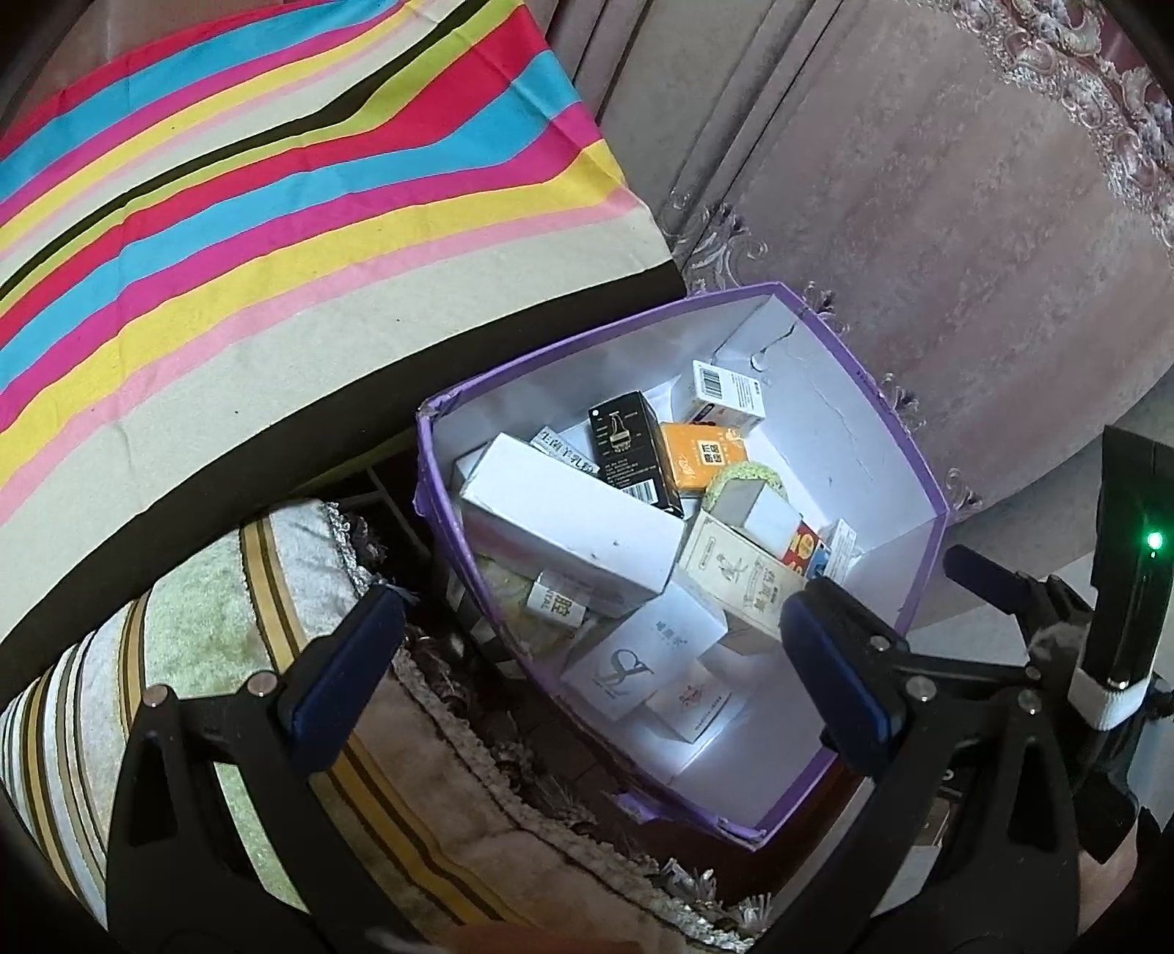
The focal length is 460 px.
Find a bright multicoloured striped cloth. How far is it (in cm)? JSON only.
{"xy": [275, 203], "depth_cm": 22.1}
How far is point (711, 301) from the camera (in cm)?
28.1
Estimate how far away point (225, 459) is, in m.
0.144
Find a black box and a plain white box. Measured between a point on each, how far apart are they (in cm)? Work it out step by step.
Black box: pixel (625, 428), depth ≈ 29.0 cm
Plain white box: pixel (536, 514), depth ≈ 17.3 cm
Gap in the image plane ≈ 6.0 cm
Depth gap = 29.0 − 17.3 = 11.7 cm
Straight-line distance = √(gap in the image plane² + depth gap²) = √(6.0² + 11.7²) = 13.1 cm
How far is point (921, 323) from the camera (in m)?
0.656
